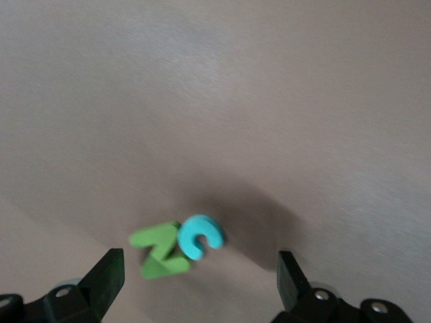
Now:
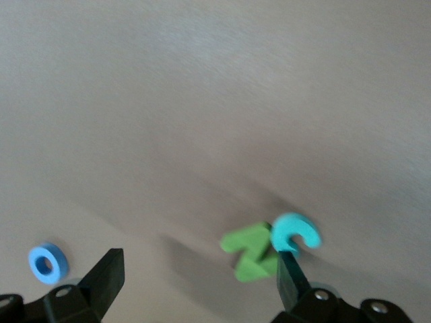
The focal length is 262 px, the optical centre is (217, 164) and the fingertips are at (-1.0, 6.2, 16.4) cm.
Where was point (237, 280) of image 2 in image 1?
[142, 278]
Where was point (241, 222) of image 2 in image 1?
[154, 220]
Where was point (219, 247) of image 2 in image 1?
[129, 244]
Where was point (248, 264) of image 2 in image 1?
[154, 261]
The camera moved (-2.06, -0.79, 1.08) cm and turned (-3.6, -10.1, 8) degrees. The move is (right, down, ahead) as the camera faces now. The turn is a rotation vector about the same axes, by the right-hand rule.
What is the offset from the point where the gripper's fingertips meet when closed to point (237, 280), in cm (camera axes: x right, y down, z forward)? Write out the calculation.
In image 1: (142, 278)
Lens distortion: small
Without the rotation = (142, 278) rotated by (3.6, 10.1, -8) degrees = (206, 262)
Shift in x = 206 - 237 = -31 px
Pixels from centre = 206 - 217 = -11 px
Depth = (focal length * move right - pixels from centre * move ahead) / shift = (262 * (-2.06) - (-11) * 1.08) / (-31) = (-539.72 - (-11.88)) / (-31) = -527.84 / (-31) = 17.0 cm
Right of the camera = (x - centre x) * depth / focal length = (237 - 217) * 17.0 / 262 = 1.3 cm
Down from the camera = (y - centre y) * depth / focal length = (280 - 164) * 17.0 / 262 = 7.5 cm
From the fingertips = (right, down, depth) - fingertips = (1.3, 7.5, 17.0) - (-1.0, 6.2, 16.4) = (2.3, 1.3, 0.6) cm
Is that point where the fingertips would close? maybe
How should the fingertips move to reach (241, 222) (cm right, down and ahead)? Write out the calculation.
In image 1: (154, 220)
Lens distortion: small
Without the rotation = (154, 220) rotated by (3.6, 10.1, -8) degrees = (209, 207)
Shift in x = 209 - 241 = -32 px
Pixels from centre = 209 - 217 = -8 px
Depth = (focal length * move right - pixels from centre * move ahead) / shift = (262 * (-2.06) - (-8) * 1.08) / (-32) = (-539.72 - (-8.64)) / (-32) = -531.08 / (-32) = 16.6 cm
Right of the camera = (x - centre x) * depth / focal length = (241 - 217) * 16.6 / 262 = 1.5 cm
Down from the camera = (y - centre y) * depth / focal length = (222 - 164) * 16.6 / 262 = 3.7 cm
From the fingertips = (right, down, depth) - fingertips = (1.5, 3.7, 16.6) - (-1.0, 6.2, 16.4) = (2.5, -2.5, 0.2) cm
Is that point where the fingertips would close? no
